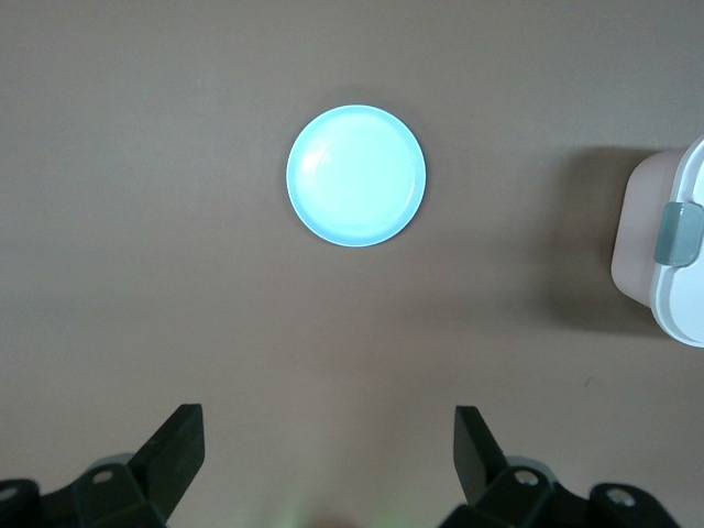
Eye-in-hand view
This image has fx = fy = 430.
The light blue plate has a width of 18.4 centimeters.
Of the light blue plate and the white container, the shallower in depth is the white container.
